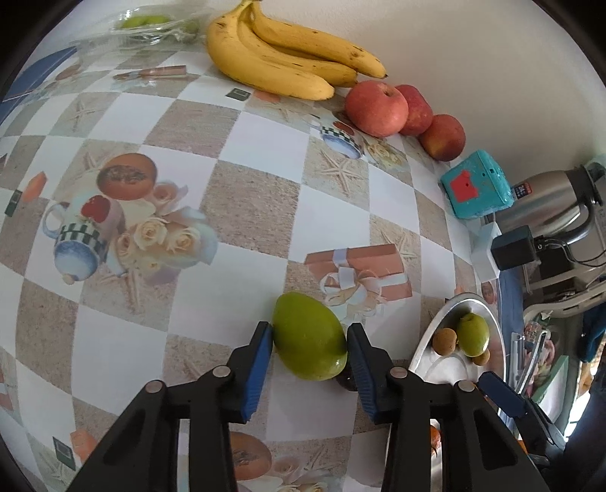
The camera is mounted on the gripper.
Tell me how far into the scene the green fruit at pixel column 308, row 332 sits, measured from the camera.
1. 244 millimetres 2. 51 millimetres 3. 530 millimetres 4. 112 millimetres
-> 4
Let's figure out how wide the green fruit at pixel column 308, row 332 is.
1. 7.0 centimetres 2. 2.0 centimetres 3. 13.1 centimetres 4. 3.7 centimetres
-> 4
